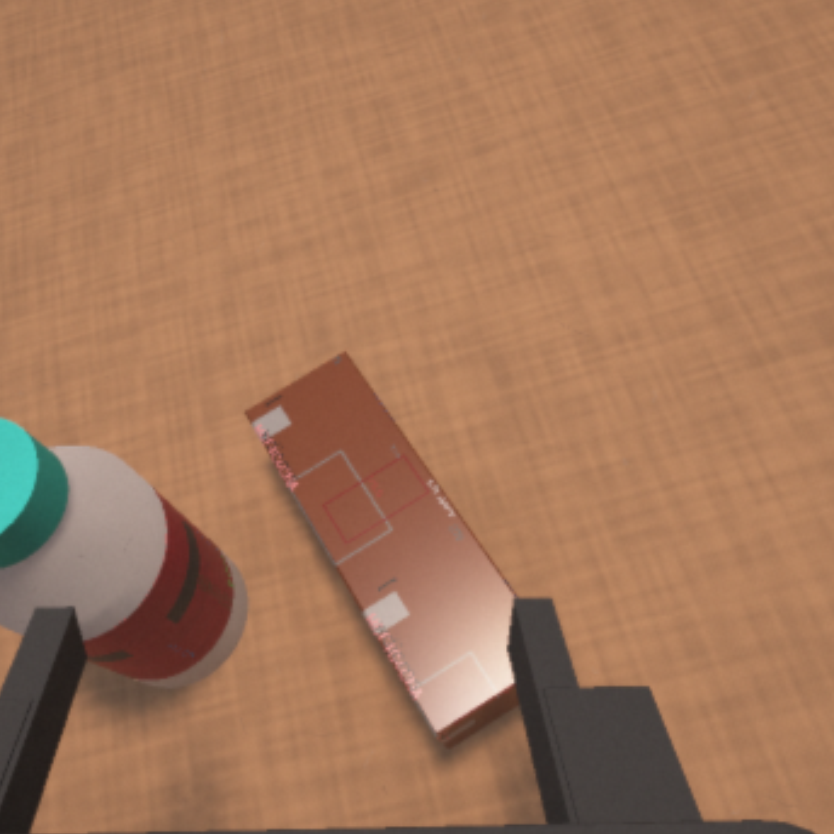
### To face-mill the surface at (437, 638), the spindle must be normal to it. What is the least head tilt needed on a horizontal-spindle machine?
around 90 degrees

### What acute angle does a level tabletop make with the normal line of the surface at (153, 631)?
around 0 degrees

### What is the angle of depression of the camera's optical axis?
around 62 degrees

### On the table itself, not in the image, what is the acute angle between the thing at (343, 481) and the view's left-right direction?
around 58 degrees

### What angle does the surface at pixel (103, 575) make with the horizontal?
around 64 degrees

